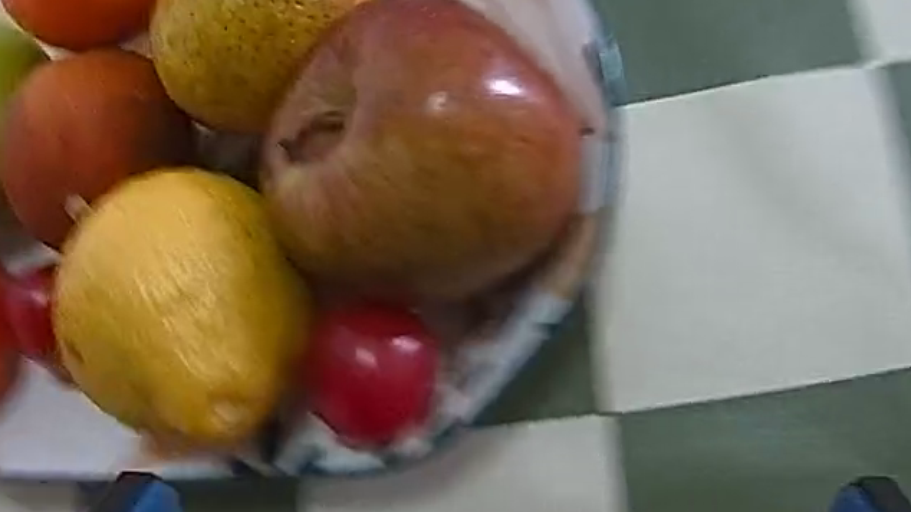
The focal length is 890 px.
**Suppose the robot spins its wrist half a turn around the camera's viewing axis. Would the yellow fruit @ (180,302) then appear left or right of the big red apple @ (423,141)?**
right

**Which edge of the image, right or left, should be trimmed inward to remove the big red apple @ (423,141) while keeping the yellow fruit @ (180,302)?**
right

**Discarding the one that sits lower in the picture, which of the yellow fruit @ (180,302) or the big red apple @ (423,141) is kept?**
the big red apple

